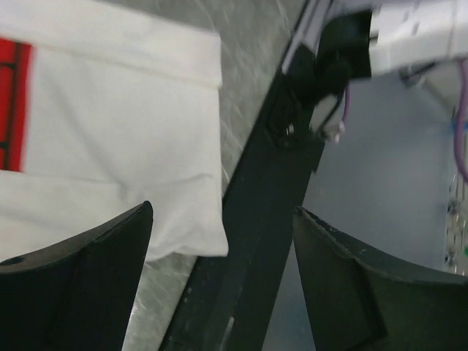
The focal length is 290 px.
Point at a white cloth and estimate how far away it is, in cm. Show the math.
Pixel: (122, 129)
Endpoints: (25, 130), (219, 130)
Size in the image = 219 - 25 = 194 px
Physical size: about 21.9 cm
Depth = focal length * physical size / size in the image = 290 * 21.9 / 194 = 32.7 cm
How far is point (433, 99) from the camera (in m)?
0.731
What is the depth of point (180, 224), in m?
0.342
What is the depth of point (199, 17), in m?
0.422
